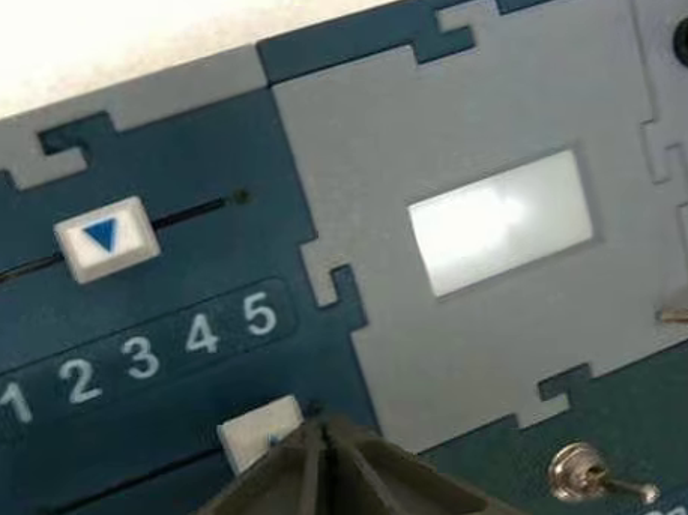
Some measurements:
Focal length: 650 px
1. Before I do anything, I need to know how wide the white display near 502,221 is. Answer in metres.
0.024 m
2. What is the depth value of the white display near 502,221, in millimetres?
168 mm
